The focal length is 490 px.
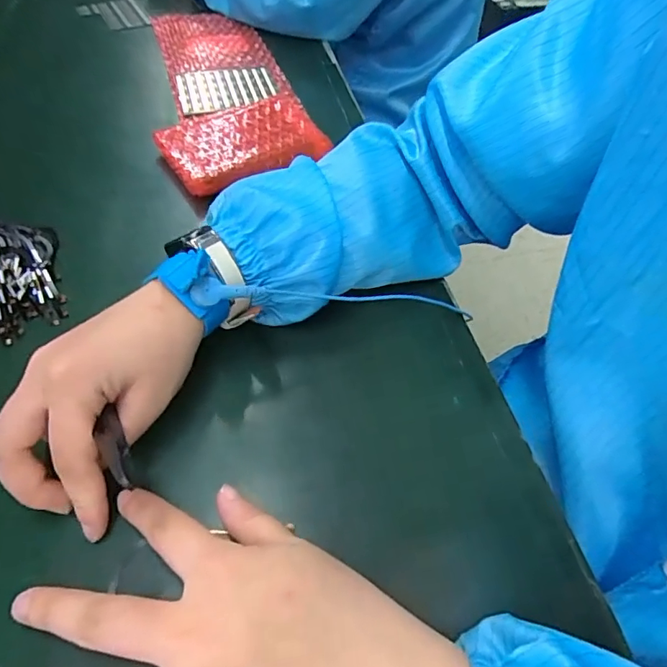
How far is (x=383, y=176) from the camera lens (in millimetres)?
305

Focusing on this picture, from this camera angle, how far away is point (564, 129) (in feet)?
0.735

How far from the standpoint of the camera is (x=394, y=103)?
712 mm

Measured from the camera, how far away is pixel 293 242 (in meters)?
0.276

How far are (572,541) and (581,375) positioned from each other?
82mm

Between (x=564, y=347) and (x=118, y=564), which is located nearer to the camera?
(x=118, y=564)

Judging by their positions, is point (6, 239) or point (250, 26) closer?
point (6, 239)

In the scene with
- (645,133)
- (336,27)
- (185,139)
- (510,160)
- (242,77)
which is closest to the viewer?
(645,133)

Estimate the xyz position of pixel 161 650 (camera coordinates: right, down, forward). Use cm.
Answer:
(-6.2, 11.3, 18.3)

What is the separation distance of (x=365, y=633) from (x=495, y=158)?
222mm

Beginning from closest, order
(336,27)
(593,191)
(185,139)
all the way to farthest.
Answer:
(593,191), (185,139), (336,27)

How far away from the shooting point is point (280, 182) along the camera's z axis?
0.951 feet

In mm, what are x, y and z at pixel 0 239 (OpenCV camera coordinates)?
(-232, -66, 342)

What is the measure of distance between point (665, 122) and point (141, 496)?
0.276 metres

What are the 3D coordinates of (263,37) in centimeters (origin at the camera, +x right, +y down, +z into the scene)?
(-8.8, -37.7, 59.9)

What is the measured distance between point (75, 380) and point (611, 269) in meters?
0.252

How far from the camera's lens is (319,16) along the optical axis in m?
0.554

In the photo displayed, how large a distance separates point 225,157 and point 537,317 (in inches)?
40.40

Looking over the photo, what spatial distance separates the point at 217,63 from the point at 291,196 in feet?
1.156

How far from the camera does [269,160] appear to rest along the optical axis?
0.400 meters

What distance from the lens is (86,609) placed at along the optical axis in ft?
0.633

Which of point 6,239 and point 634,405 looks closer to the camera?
point 634,405

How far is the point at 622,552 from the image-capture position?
267 mm
